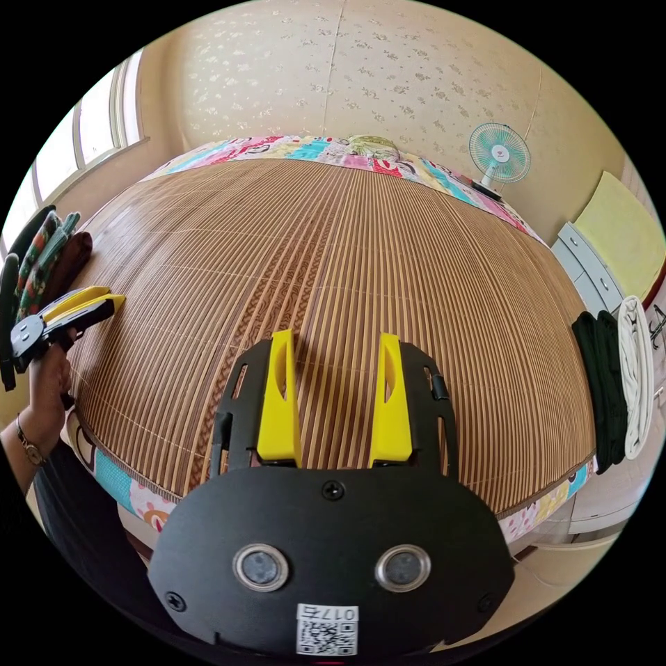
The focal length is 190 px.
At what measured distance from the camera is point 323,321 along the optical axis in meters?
0.167

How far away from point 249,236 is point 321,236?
92mm

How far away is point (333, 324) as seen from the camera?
0.547ft

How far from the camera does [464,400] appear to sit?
14.5 centimetres

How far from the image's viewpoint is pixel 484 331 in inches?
7.50

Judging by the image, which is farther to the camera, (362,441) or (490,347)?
(490,347)

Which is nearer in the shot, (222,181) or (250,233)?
(250,233)

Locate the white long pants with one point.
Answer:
[635, 375]

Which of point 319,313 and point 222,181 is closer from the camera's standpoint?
point 319,313

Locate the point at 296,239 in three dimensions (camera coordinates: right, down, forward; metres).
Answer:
(-0.044, -0.116, 0.224)

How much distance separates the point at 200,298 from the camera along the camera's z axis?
0.164 m

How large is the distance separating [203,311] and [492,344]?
308mm

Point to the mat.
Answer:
(346, 264)

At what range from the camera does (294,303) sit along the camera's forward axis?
0.569 feet

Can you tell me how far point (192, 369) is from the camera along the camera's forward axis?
0.425ft

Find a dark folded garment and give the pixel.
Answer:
(600, 389)

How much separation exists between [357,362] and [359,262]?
12.2 centimetres

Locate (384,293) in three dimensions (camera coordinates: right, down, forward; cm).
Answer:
(5.3, -4.1, 19.4)

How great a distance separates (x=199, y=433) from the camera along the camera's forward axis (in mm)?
106

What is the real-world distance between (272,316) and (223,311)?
0.047 metres
